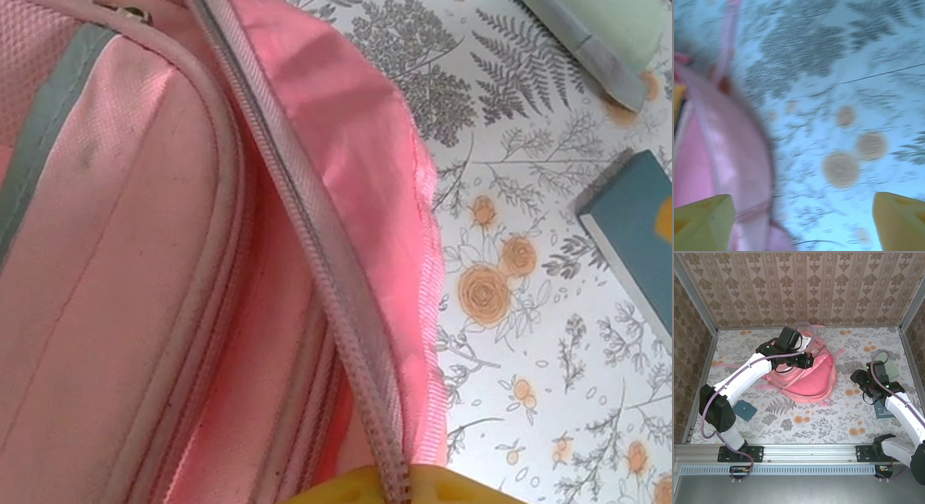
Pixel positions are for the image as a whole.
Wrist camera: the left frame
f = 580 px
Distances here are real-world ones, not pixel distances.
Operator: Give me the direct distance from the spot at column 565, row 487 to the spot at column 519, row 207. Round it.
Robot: ~19 cm
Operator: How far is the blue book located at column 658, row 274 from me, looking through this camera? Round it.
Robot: ~41 cm
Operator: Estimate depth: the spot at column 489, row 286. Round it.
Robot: ~37 cm
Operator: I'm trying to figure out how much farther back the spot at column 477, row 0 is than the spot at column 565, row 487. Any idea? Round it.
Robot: ~7 cm
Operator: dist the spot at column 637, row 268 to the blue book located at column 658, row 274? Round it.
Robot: ~2 cm
